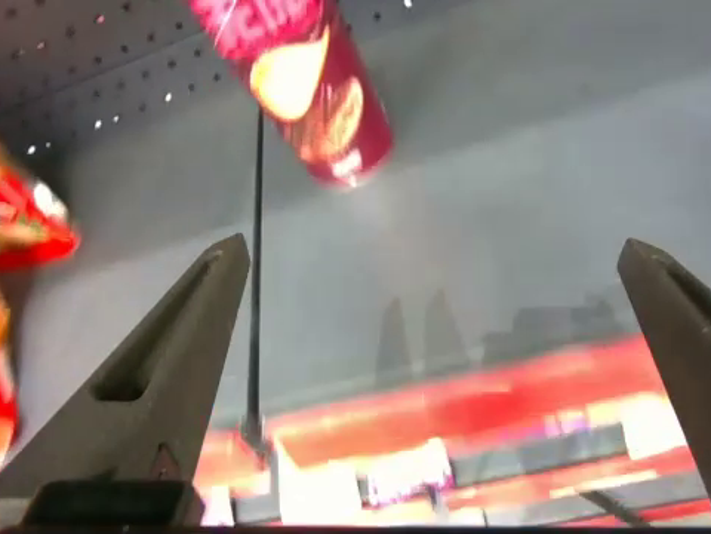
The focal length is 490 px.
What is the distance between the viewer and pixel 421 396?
233 millimetres

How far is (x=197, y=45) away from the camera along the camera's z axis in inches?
16.26

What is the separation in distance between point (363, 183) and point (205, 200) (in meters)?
0.128

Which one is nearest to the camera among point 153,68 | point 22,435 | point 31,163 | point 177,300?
point 177,300

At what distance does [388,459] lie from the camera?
253 mm

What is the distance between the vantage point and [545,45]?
1.051 feet

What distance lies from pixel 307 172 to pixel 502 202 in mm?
141

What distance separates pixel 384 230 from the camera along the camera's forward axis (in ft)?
0.958

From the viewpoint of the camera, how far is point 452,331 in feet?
0.788

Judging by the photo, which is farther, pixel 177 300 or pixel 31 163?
pixel 31 163

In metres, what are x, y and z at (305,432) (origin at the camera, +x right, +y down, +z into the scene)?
(-0.025, 0.086, 0.252)

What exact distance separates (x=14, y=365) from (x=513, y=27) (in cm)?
42.3

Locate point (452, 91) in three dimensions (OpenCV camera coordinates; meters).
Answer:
(0.068, -0.121, 0.331)

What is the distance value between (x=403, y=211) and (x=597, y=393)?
147mm

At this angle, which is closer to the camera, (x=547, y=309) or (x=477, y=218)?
(x=547, y=309)

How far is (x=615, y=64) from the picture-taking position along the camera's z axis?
28.9 centimetres

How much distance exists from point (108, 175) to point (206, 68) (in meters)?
0.124

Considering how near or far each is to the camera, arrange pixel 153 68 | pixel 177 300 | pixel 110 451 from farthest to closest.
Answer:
1. pixel 153 68
2. pixel 177 300
3. pixel 110 451

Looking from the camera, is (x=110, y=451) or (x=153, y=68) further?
(x=153, y=68)

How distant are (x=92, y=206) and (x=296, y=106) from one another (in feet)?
0.778

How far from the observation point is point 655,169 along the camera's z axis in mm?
243

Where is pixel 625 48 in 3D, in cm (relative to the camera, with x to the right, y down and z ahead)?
(17.1, -13.9, 29.3)

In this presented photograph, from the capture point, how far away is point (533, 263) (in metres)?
0.242
